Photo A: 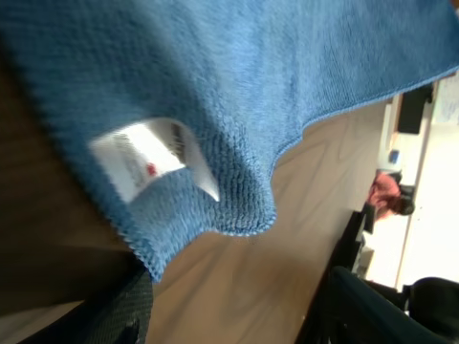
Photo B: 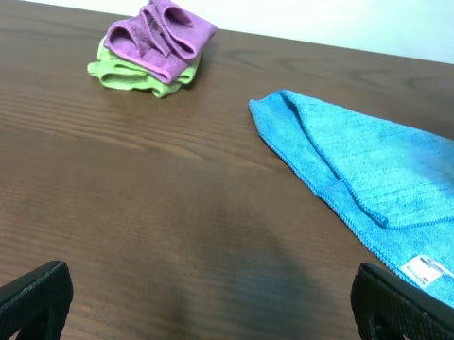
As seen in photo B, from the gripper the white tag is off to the right.
